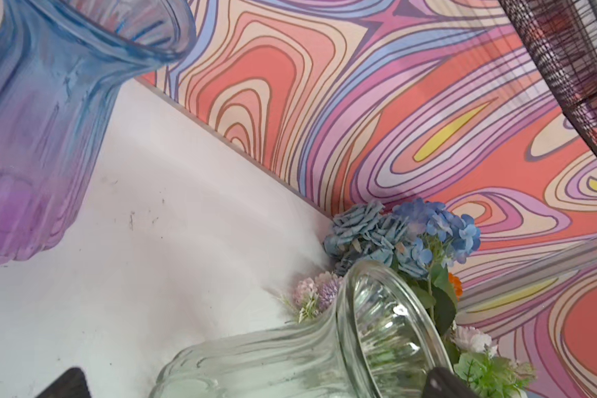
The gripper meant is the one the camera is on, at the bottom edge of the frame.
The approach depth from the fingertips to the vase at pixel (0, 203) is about 5.1 inches.
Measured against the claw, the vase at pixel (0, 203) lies left.
